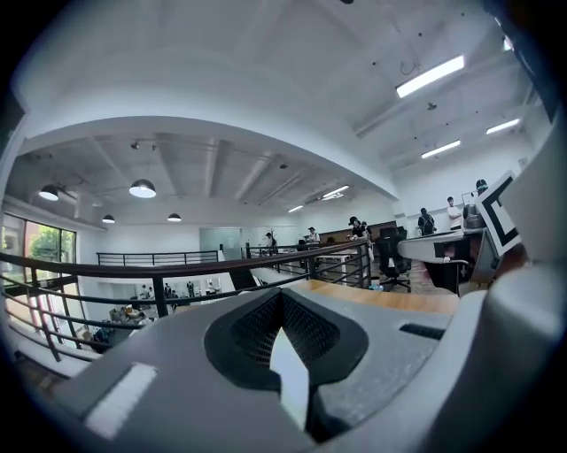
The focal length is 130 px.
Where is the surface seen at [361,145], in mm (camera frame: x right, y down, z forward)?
(1910, -1885, 2661)

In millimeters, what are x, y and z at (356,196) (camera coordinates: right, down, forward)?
(3431, -1238, 5574)

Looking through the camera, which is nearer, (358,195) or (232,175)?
(232,175)

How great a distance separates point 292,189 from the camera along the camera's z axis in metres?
5.927

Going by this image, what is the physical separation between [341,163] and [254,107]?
1427mm

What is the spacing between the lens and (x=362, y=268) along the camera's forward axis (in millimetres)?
1815

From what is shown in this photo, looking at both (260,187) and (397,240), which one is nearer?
(397,240)

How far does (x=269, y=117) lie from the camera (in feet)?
4.138

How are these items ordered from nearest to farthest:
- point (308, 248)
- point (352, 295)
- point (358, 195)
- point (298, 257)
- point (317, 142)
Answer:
point (352, 295), point (298, 257), point (317, 142), point (308, 248), point (358, 195)

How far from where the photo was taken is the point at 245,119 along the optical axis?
1.086 m

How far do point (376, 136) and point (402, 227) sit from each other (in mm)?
3177

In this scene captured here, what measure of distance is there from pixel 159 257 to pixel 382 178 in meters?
8.674

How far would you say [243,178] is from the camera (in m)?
4.930

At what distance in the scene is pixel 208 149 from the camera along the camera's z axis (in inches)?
119.25

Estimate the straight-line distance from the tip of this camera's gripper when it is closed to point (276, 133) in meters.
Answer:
1.536

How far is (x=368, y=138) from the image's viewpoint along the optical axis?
2.797 metres

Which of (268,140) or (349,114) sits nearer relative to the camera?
(268,140)

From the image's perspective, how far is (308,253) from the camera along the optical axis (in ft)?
4.197

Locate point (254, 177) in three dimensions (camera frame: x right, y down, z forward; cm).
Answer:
(-95.1, -167.2, 460.0)

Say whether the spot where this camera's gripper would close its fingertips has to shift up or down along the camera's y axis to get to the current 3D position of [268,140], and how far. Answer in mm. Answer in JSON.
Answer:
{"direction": "up", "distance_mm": 911}

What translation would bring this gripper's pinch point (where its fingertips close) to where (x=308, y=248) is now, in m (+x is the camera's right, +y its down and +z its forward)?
(0.712, 0.586, 3.327)

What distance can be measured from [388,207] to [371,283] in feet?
13.677

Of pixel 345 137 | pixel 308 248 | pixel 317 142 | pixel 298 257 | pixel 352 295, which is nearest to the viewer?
pixel 352 295

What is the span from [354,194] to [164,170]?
7.478m

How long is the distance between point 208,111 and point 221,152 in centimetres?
287.9

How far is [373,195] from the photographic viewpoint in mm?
4966

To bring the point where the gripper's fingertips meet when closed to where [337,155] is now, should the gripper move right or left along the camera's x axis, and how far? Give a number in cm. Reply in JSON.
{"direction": "right", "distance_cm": 84.9}
